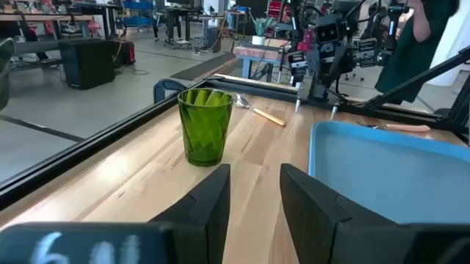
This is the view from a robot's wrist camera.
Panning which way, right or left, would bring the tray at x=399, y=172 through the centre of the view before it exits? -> right
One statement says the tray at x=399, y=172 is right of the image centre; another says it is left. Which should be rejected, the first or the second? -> the second
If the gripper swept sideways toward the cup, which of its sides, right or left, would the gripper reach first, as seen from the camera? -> right
